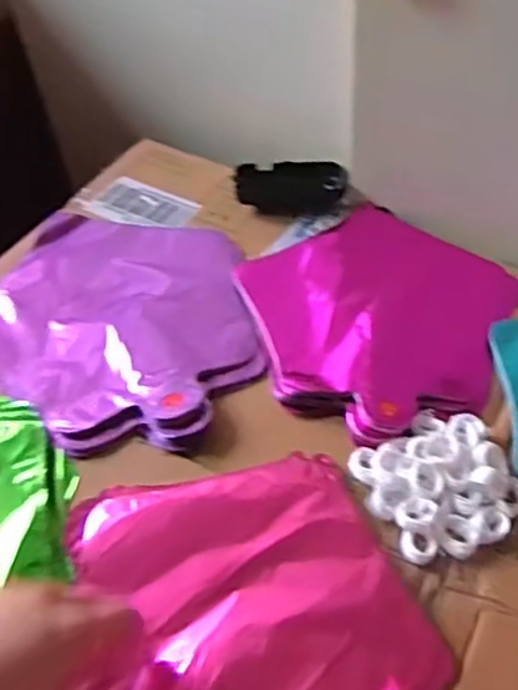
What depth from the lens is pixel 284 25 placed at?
36.40 inches

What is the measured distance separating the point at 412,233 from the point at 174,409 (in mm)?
305

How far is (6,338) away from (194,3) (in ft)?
1.632

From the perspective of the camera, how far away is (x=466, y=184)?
69.0 cm

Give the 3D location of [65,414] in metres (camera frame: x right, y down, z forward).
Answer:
(-0.143, 0.053, 0.591)

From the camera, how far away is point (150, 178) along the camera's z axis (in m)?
0.818

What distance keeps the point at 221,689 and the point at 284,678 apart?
0.038m

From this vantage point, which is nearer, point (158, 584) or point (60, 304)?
point (158, 584)

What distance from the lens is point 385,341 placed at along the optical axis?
2.037ft

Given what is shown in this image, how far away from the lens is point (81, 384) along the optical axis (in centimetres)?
60.6

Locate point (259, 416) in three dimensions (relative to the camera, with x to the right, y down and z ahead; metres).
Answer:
(0.004, 0.058, 0.594)

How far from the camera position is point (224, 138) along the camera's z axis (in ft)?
3.276

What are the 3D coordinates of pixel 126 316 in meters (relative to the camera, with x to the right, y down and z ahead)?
(-0.108, -0.023, 0.650)

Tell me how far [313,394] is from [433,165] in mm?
270

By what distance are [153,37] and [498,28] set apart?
0.465 metres

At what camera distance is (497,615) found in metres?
0.466

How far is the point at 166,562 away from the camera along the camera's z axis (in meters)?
0.505

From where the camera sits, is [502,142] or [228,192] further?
[228,192]

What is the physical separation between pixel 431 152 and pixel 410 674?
46.5 cm

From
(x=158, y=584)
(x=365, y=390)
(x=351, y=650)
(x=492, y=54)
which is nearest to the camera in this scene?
(x=351, y=650)

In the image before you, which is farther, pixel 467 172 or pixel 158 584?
pixel 467 172

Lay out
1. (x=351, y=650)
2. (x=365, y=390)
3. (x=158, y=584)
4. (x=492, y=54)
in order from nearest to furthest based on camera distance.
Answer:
(x=351, y=650), (x=158, y=584), (x=365, y=390), (x=492, y=54)

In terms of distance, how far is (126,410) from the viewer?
0.584m
